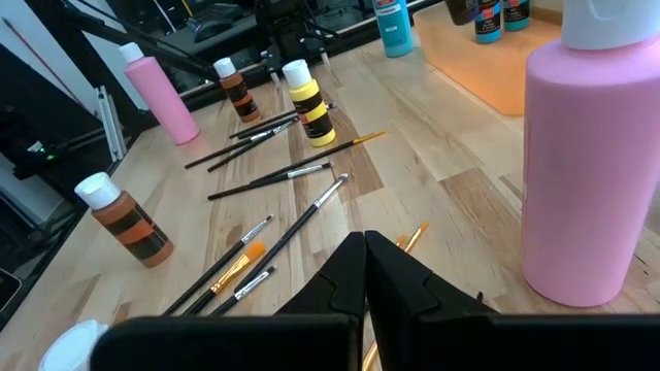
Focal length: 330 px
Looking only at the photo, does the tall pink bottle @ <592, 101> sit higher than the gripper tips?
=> Yes.
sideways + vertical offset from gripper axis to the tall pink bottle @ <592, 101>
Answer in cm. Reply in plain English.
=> The alignment correction needed for the tall pink bottle @ <592, 101> in the tool frame is 8 centimetres right and 4 centimetres up.
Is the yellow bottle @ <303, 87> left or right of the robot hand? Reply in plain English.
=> Measured against the claw, the yellow bottle @ <303, 87> lies left.
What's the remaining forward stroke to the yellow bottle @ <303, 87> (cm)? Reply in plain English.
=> For the fingertips to be even with the yellow bottle @ <303, 87>, the arm must advance 29 centimetres.
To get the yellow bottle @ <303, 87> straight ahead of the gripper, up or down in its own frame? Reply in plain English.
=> To aim directly at the yellow bottle @ <303, 87>, the end effector must shift, in its own frame, up.
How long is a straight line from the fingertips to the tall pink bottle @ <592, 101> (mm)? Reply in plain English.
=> Measured at the fingertips, my distance to the tall pink bottle @ <592, 101> is 93 millimetres.
